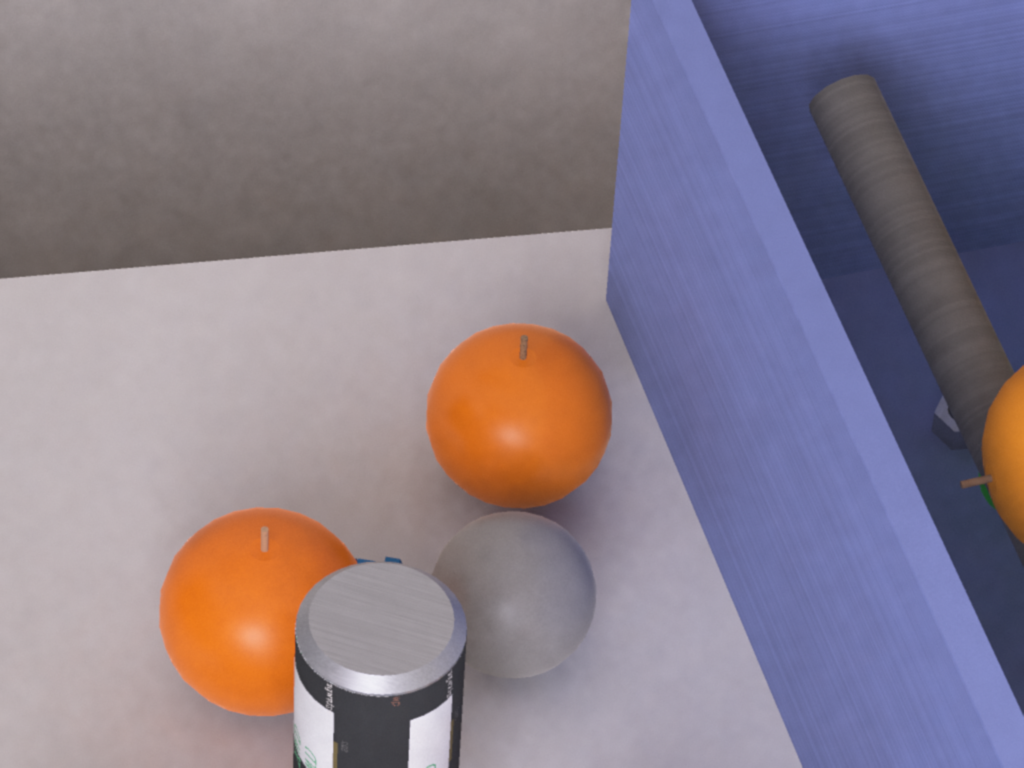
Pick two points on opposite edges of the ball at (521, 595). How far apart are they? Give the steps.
Physical size ≈ 5.6 cm
Opposite edges: (491, 514), (549, 669)
Size in pixels = √((549 - 491)² + (669 - 514)²) = 165 px
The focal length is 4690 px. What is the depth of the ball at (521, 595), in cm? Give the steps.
Distance from the camera = focal length · physical size / size in pixels = 4690 · 5.6 / 165 = 159.2 cm
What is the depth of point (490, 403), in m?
1.615
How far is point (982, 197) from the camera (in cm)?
172.7
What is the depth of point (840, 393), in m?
1.470
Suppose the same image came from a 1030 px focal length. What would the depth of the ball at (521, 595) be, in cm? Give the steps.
Distance from the camera = focal length · physical size / size in pixels = 1030 · 5.6 / 165 = 35.0 cm
